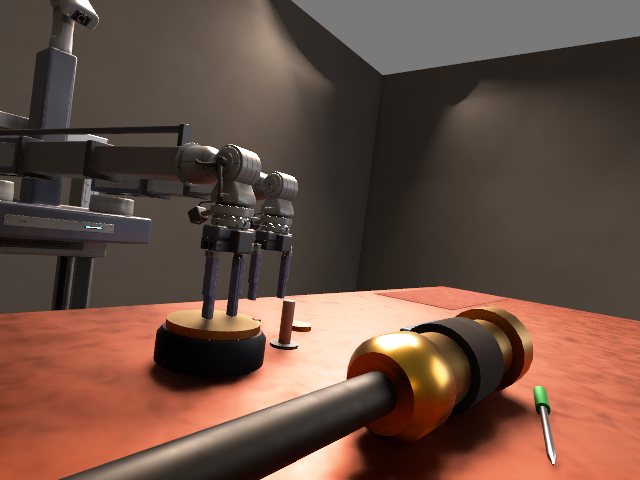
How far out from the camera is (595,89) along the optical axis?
349.7 cm

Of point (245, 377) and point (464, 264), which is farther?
point (464, 264)

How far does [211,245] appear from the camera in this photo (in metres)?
0.654

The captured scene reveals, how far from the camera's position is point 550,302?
358.9 cm

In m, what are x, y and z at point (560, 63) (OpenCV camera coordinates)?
(2.136, -1.567, 3.668)

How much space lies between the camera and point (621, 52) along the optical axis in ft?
11.174

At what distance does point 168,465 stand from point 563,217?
399.5 cm

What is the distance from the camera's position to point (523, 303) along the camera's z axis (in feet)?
7.298

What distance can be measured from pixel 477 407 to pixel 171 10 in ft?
9.467

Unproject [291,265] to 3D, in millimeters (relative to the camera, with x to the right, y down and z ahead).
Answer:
(-263, 236, 3816)

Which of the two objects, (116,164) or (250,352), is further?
(116,164)

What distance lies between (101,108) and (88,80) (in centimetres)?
15.4

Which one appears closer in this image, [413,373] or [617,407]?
[413,373]

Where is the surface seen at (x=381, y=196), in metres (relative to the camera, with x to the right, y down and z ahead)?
(0.693, -0.490, 4.652)

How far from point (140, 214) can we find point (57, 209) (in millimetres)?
1508

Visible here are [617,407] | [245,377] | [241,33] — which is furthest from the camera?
[241,33]

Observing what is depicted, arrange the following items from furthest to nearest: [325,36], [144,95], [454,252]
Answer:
1. [454,252]
2. [325,36]
3. [144,95]

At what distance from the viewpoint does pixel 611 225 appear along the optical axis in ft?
11.047

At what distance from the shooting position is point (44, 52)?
1.244 m

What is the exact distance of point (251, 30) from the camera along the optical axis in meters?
3.152

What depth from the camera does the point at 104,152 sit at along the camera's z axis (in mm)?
807

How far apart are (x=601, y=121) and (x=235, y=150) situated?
3.846 m

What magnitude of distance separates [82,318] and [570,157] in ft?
12.824
